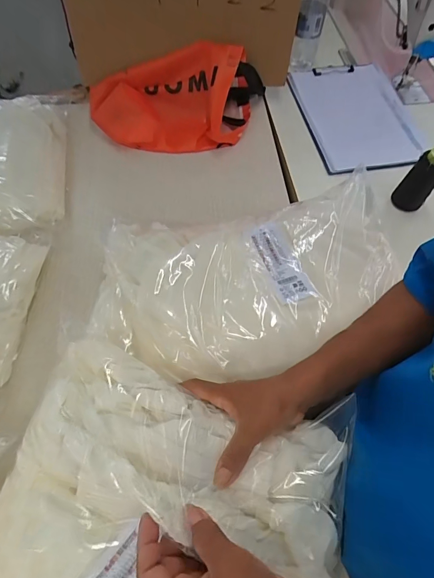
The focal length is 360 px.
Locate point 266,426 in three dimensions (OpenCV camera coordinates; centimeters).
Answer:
(4.7, 13.2, 34.8)

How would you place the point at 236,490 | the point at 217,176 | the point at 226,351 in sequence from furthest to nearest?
the point at 217,176 > the point at 226,351 > the point at 236,490

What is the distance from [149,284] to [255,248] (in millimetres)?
151

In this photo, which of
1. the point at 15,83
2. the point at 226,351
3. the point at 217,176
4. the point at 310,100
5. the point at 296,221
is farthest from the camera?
the point at 15,83

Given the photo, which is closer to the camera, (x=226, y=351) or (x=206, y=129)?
(x=226, y=351)

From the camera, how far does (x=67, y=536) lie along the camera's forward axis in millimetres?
344

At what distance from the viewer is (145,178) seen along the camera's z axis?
637 millimetres

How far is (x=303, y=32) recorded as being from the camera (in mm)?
714

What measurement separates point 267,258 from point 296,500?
0.934 ft

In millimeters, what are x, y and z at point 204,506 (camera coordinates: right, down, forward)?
(-11, 193, 320)

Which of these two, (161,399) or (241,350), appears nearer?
(161,399)

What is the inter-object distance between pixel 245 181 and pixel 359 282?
28.9 centimetres

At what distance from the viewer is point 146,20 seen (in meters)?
0.608

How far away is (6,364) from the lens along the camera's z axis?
47.7cm

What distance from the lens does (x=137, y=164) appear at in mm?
658

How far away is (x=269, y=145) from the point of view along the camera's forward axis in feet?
2.246

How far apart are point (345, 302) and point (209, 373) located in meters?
0.195

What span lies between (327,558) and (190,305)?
0.929ft

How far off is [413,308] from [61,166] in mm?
582

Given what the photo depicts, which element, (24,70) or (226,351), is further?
(24,70)

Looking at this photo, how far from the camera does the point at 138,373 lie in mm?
389

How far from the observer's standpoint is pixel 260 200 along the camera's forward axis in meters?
0.641

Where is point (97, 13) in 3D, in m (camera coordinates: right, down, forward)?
(-0.198, -0.455, 0.596)
